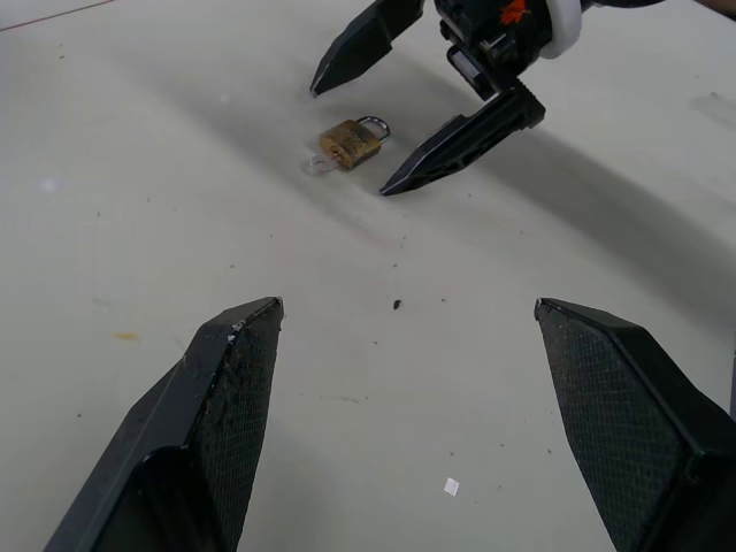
point (334, 386) ↔ the padlock at pixel (351, 143) distance: 12.3 centimeters
nearer the camera, point (334, 386) or the padlock at pixel (351, 143): point (334, 386)
point (278, 142) compared to point (350, 378), nearer: point (350, 378)
nearest pick (point (582, 374), point (397, 207)): point (582, 374)
